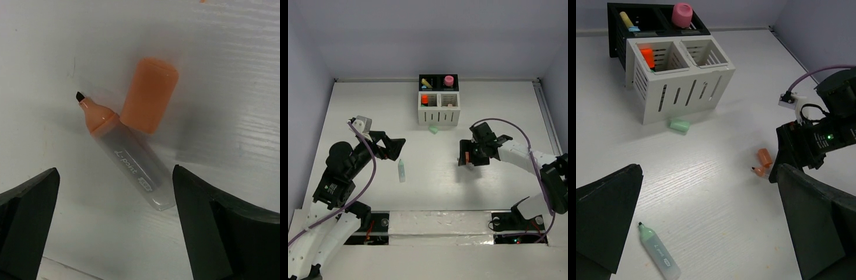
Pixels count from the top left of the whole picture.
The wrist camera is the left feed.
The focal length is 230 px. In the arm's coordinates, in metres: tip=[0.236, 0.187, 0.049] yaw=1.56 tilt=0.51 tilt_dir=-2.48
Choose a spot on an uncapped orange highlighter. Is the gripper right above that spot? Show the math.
Uncapped orange highlighter: pixel (126, 157)
Where the gripper would land: (122, 160)
Gap right in the picture ~ 0.003 m
Gap up in the picture ~ 0.002 m
Picture right, in the arm's axes = (cos(yaw), sin(yaw)) = (cos(1.56), sin(1.56)) = (0.011, 1.000)
Picture up, in the arm's axes = (-sin(yaw), cos(yaw)) = (-1.000, 0.011)
Move = gap right * picture right + gap up * picture up = 0.003 * (0.011, 1.000) + 0.002 * (-1.000, 0.011) = (-0.002, 0.003) m
Goal = tip + move = (0.236, 0.187) + (-0.002, 0.003) = (0.234, 0.190) m
Length of the move = sqrt((-0.002)**2 + 0.003**2) = 0.004 m
Lined up (within 0.02 m)? 0.004 < 0.02, so yes
